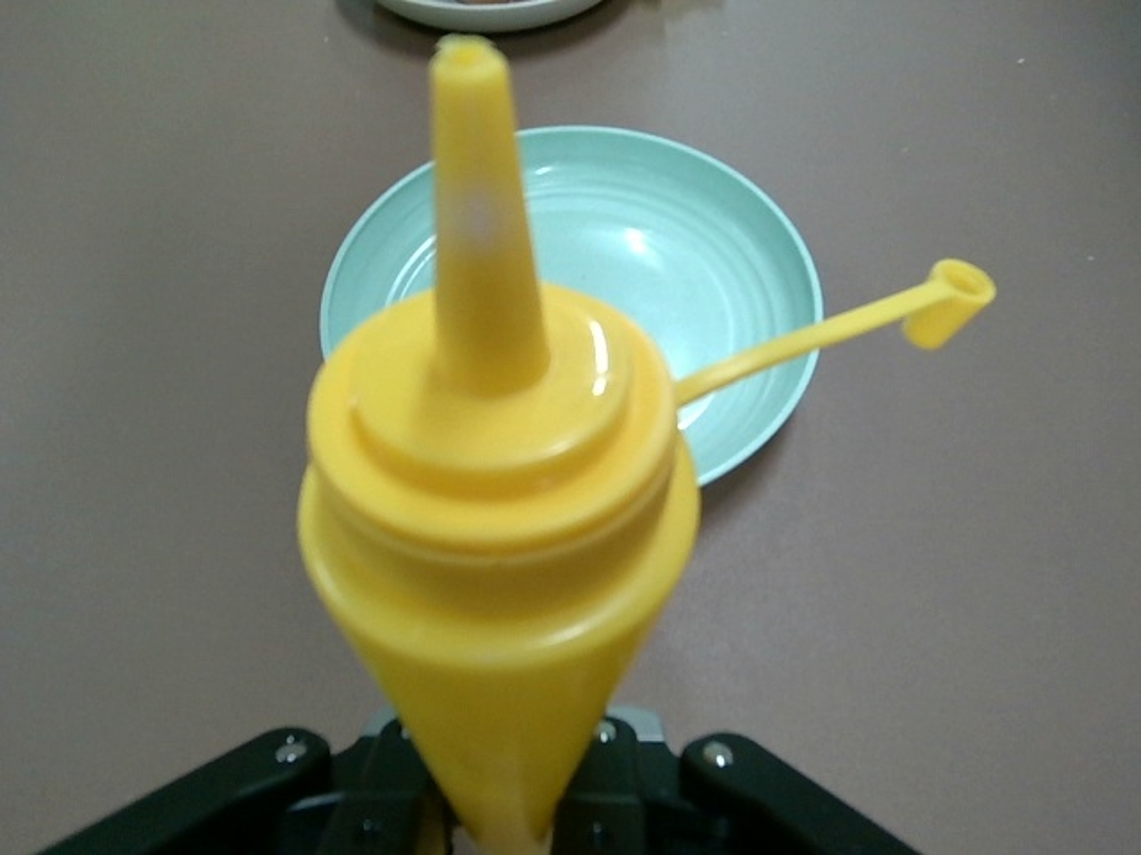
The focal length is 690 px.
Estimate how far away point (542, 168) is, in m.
0.33
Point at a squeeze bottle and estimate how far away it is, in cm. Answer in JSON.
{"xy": [496, 517], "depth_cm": 6.7}
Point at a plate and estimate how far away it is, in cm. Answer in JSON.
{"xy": [644, 223], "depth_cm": 32.0}
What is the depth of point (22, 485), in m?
0.27
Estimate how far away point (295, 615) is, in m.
0.24
